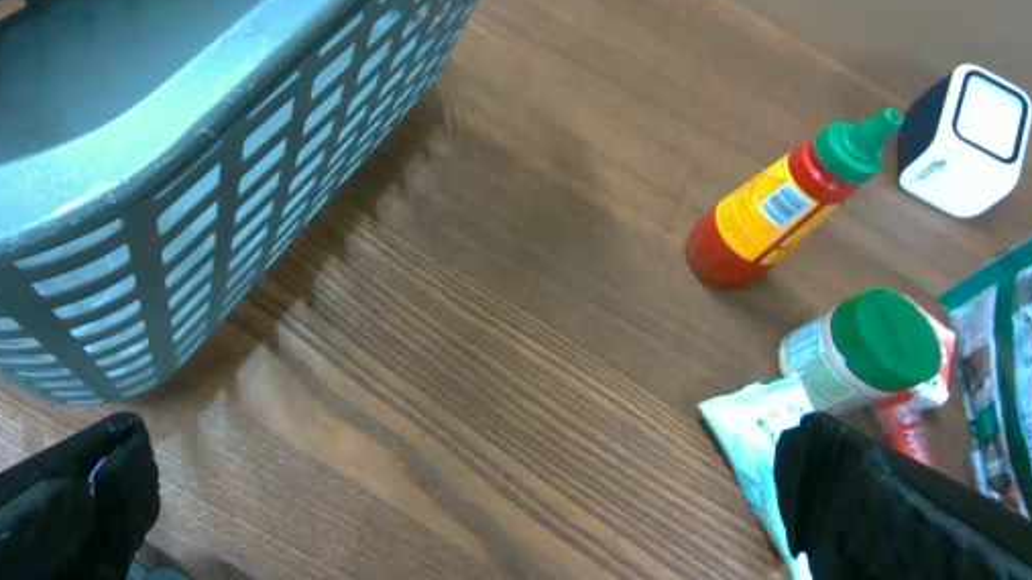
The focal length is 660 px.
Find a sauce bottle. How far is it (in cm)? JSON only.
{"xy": [774, 210], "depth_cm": 43.8}
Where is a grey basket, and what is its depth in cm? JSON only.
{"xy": [141, 27], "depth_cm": 45.4}
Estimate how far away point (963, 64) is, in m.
0.648
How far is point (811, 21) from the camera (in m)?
0.725
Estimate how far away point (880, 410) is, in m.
0.500
